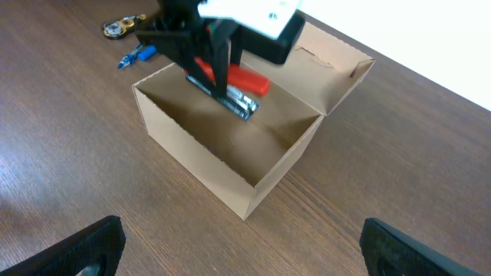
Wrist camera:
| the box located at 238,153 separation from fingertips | 27.9 cm |
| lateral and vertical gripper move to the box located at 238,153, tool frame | left: 0.9 cm, down: 10.6 cm |
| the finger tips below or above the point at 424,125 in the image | below |
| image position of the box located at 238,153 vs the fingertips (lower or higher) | higher |
